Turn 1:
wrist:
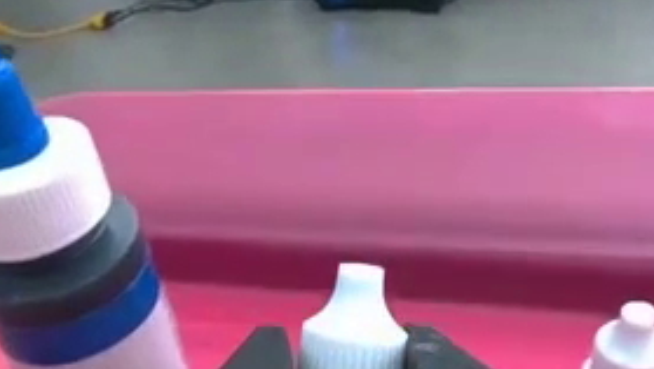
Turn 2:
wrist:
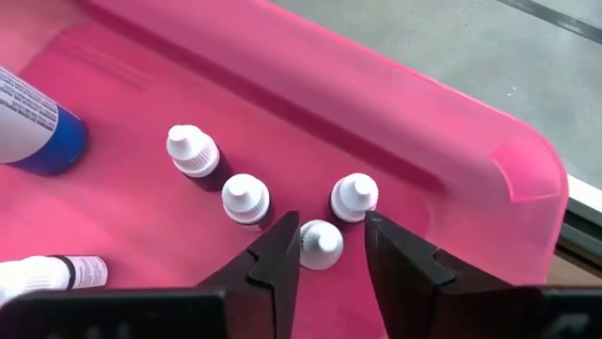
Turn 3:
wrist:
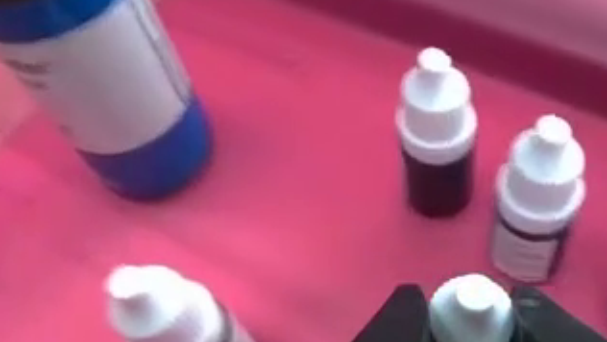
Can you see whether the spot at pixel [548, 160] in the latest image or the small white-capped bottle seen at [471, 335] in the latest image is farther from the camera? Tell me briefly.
Farther: the spot at pixel [548, 160] in the latest image
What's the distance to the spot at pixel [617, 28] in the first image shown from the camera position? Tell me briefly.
Around 2.2 m.
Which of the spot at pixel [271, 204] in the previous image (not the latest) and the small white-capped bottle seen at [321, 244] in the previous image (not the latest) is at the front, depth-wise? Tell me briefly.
The small white-capped bottle seen at [321, 244] in the previous image (not the latest).
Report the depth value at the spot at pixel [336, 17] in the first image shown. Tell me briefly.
I'd estimate 2.6 m.
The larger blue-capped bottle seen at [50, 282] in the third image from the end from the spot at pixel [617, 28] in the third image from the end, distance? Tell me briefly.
Estimated: 2.3 m.
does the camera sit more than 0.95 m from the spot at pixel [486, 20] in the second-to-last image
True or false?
True.
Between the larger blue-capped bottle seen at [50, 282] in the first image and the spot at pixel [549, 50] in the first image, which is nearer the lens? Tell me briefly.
The larger blue-capped bottle seen at [50, 282] in the first image is the nearer one.
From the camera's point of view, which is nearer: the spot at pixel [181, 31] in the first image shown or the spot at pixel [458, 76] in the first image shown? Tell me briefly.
The spot at pixel [458, 76] in the first image shown sits closer.
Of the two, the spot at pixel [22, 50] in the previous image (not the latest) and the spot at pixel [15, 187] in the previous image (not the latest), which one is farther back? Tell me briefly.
The spot at pixel [22, 50] in the previous image (not the latest) lies farther out.
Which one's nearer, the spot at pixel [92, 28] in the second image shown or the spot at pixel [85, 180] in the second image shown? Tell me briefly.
The spot at pixel [85, 180] in the second image shown is closest.
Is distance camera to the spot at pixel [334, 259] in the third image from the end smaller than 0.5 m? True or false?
True.
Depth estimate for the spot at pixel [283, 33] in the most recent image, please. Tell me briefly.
Depth: 0.2 m.
